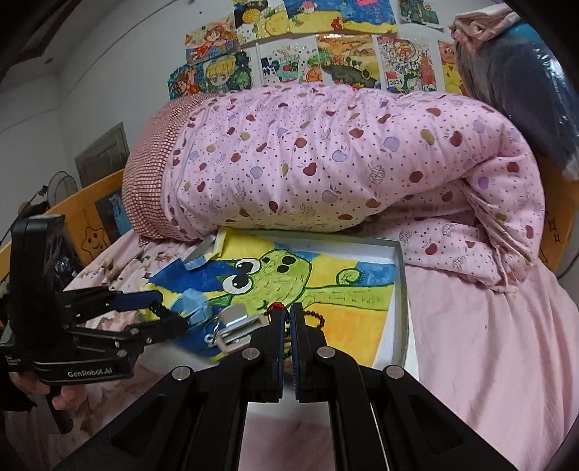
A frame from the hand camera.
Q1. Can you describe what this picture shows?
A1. A pale tray with a colourful cartoon picture and several small items in it sits on a pink-covered bed, with a bundled patterned blanket behind it and black gripper parts in front.

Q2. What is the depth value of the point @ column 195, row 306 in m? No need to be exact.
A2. 0.27 m

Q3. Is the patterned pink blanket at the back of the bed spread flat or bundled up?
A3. Bundled up

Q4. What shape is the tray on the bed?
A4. Rectangular

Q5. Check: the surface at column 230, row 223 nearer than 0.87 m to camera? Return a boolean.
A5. true

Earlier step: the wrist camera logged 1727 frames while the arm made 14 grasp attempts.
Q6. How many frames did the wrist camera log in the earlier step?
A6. The wrist camera logged 1727 frames.

